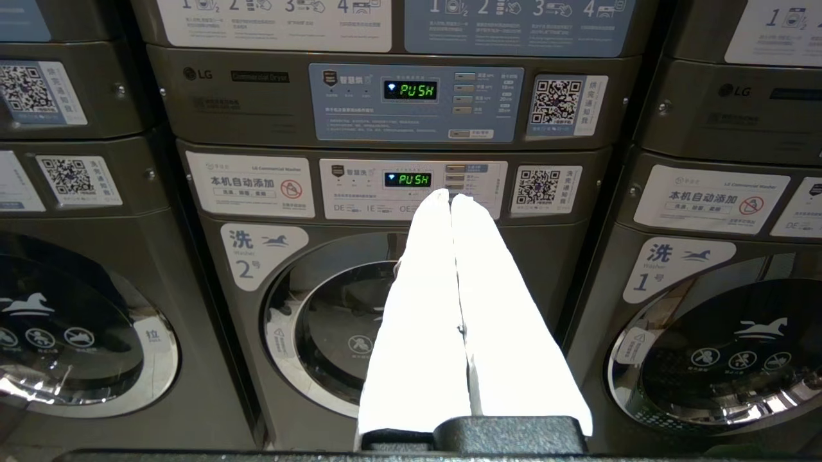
**To get the QR code label at column 546, row 183 sliding toward the white instruction label at column 695, row 199, which side of it do I hit, left or right, camera view?**
left

**Nudging the QR code label at column 546, row 183 so it sits nearer the image's vertical centre line means moving it which way, left or right?**
left

**To set a cup down right next to the white instruction label at column 695, row 199, which side of the image should it go on, left or right?**
right

